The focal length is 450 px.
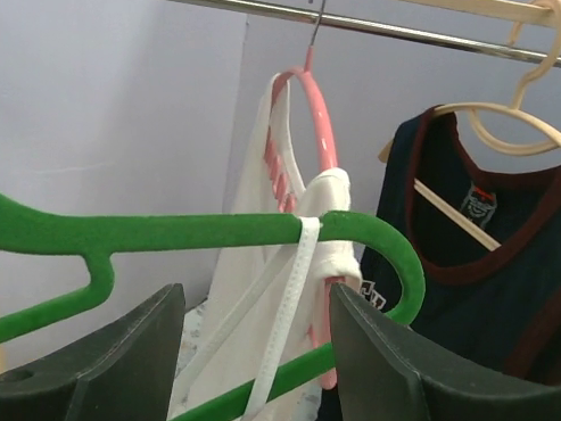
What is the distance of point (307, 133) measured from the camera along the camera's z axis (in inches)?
29.07

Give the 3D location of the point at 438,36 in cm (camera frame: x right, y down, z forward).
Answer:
(12.3, -13.5, 36.2)

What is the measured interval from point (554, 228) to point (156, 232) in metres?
0.294

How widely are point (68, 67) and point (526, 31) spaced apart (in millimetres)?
485

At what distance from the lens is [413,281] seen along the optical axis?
0.198 metres

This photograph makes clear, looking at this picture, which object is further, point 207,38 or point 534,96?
point 207,38

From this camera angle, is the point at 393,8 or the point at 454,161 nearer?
the point at 454,161

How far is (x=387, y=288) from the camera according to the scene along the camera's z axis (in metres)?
0.524

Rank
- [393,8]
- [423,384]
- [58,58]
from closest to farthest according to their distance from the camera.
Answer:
[423,384], [58,58], [393,8]

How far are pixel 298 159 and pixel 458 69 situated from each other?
27.4cm

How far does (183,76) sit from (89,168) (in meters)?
0.199

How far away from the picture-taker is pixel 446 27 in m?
0.590

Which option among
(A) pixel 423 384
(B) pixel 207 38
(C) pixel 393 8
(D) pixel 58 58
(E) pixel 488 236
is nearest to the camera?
(A) pixel 423 384

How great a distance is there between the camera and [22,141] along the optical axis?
50.4cm

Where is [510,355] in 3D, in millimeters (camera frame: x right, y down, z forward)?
(175, 111, 341)

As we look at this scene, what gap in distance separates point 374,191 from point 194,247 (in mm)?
591

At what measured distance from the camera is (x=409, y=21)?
23.95 inches

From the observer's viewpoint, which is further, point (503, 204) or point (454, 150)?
point (454, 150)

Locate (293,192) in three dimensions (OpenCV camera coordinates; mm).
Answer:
(11, -16, 409)

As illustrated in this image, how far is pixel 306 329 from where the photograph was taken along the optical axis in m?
0.232

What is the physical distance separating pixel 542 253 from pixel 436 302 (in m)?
0.130

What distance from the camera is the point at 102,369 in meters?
0.075

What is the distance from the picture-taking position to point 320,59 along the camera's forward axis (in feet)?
2.282
